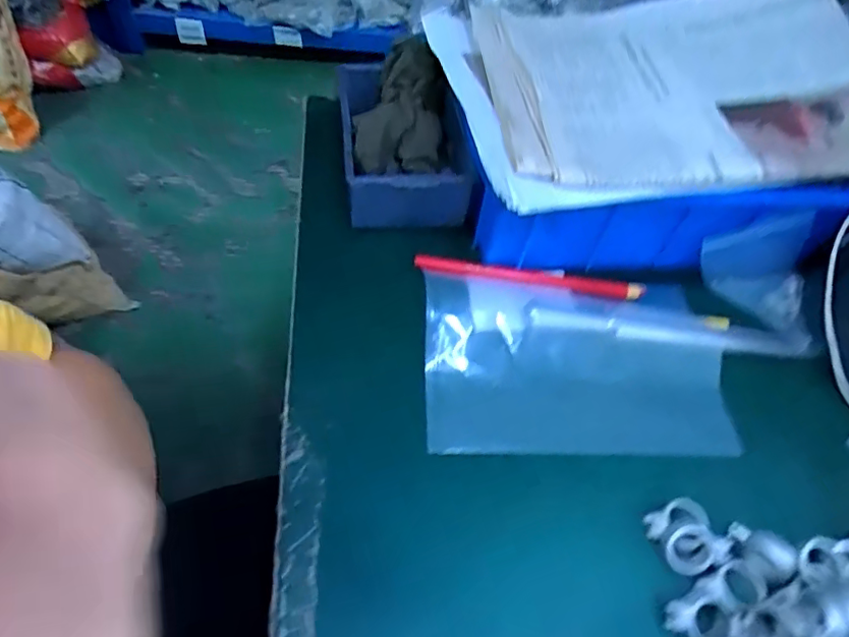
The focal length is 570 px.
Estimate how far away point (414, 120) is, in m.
0.403
